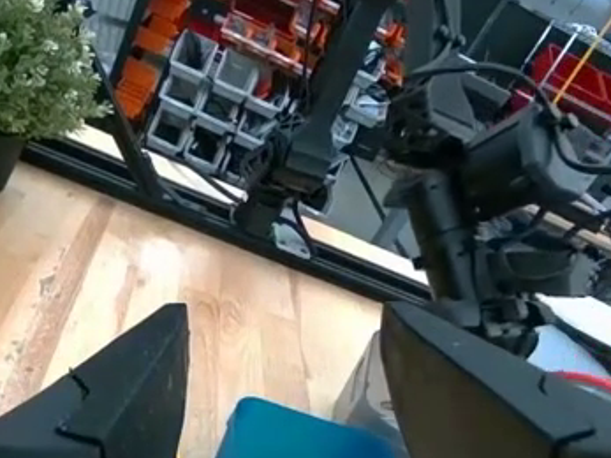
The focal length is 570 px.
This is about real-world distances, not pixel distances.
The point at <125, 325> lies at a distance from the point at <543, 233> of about 353 millimeters.
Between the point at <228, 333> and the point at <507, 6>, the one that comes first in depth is the point at <228, 333>.
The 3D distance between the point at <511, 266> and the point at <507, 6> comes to 5240 millimeters.
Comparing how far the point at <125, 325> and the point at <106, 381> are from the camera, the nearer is the point at <106, 381>.
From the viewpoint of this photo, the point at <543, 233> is 458 millimeters away.
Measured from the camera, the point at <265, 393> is 519 millimeters away.
